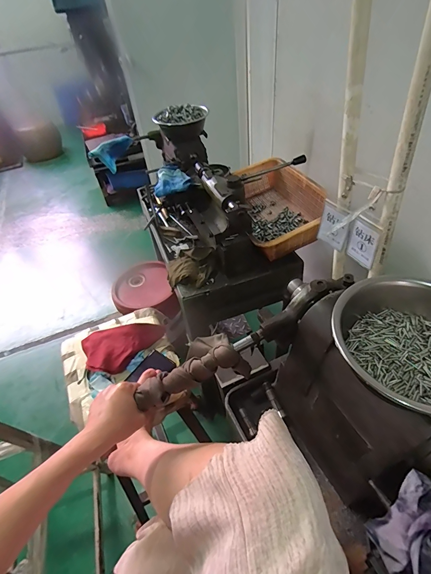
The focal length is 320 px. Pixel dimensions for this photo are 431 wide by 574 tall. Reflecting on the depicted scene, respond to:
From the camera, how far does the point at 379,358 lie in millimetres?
385

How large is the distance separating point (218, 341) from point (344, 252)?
1.154 feet

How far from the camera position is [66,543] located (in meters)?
1.082

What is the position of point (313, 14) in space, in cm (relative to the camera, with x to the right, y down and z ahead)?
(30.0, -83.1, 97.0)

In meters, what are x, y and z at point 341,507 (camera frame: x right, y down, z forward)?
(0.209, 0.365, 0.527)

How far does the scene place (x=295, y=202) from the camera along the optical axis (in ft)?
3.559

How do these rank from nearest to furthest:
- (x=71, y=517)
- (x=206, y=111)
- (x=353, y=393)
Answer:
(x=353, y=393)
(x=206, y=111)
(x=71, y=517)

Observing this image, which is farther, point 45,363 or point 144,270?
point 45,363

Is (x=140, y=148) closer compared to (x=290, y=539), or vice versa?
(x=290, y=539)

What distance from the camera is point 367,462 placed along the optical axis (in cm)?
43.8

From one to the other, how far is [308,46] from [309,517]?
1267 mm

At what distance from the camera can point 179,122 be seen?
0.975m

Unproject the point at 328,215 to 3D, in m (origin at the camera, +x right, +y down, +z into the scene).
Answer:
(0.226, -0.143, 0.635)

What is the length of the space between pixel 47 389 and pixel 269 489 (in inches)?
61.43

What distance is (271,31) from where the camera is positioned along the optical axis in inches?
43.76

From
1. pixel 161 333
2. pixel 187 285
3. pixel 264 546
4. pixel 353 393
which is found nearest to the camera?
pixel 264 546

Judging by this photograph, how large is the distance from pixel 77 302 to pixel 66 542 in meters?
1.210

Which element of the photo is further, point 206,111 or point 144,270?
point 144,270

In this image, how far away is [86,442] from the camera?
38.9cm

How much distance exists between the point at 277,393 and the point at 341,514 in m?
0.213

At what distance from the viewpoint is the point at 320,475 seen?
1.854ft

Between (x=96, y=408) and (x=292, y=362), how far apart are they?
1.052 feet

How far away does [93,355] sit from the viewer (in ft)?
2.426
